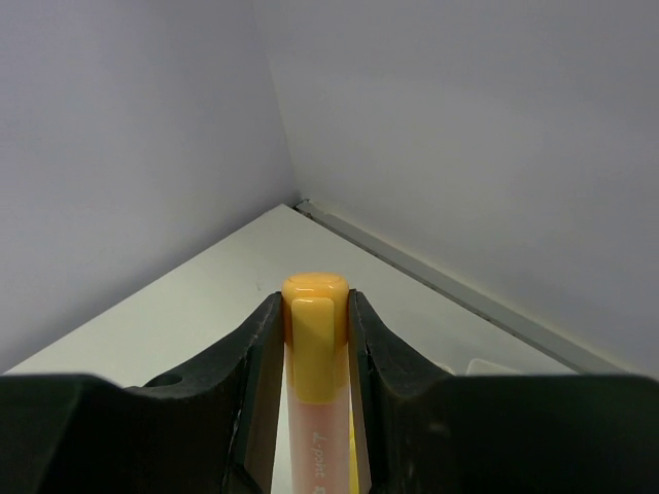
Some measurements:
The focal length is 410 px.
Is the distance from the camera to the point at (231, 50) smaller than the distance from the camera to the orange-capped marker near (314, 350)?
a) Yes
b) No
b)
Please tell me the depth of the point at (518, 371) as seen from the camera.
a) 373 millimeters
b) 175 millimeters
a)
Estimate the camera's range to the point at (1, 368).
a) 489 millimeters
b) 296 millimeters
a)
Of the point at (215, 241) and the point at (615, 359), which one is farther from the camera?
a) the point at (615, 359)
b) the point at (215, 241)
b)
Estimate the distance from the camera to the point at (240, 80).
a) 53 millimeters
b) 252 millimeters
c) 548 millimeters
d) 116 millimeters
c)
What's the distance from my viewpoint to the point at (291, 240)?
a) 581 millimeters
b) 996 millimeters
a)
